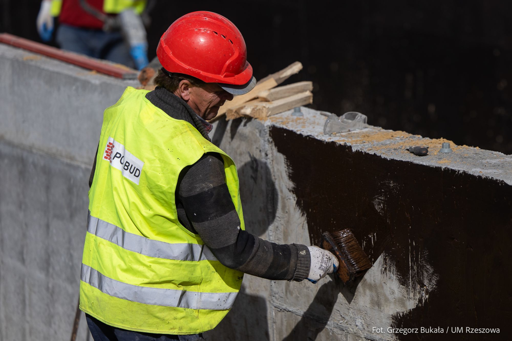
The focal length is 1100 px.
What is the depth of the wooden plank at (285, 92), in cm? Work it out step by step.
Edge pixels: (259, 98), (312, 84)
Real size: about 30.5 cm
Size in pixels = sqrt((312 - 259)^2 + (98 - 84)^2) = 55 px
Depth = focal length * real size / size in pixels = 1100 * 30.5 / 55 = 610.0 cm
